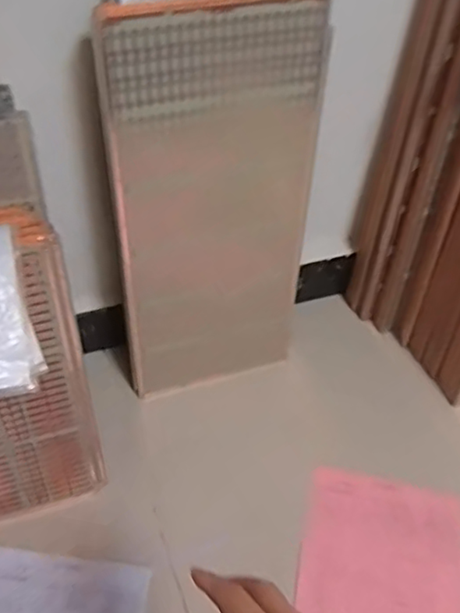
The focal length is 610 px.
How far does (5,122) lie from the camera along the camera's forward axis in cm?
52.8

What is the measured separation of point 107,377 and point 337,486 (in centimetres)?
36.8

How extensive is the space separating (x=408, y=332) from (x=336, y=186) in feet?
0.833

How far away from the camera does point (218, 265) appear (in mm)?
797

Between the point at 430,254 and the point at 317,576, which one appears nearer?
the point at 317,576

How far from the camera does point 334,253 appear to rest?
3.215ft

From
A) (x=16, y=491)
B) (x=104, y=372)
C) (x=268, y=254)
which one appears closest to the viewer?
(x=16, y=491)

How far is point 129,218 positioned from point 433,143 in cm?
40.6

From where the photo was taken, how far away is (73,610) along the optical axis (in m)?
0.694

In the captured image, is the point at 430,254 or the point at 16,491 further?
the point at 430,254

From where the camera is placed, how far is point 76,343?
653 mm

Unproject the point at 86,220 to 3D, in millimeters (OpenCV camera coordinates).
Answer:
(-189, -112, 805)

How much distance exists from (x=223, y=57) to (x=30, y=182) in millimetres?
232

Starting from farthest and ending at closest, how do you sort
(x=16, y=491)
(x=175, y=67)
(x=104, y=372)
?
(x=104, y=372) → (x=16, y=491) → (x=175, y=67)

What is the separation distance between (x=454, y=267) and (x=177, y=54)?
47.7 centimetres

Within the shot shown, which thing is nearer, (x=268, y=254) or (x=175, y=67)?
(x=175, y=67)

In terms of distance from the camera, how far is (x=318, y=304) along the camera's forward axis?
1040 mm

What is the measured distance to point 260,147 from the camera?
70.4 cm

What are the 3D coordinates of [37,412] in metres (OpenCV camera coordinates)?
(-0.220, 0.121, 0.685)

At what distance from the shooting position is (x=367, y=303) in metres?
1.018

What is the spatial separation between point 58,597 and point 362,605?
360 millimetres

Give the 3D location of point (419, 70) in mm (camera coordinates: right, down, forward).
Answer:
(231, -288, 779)

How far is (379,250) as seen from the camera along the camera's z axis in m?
0.956
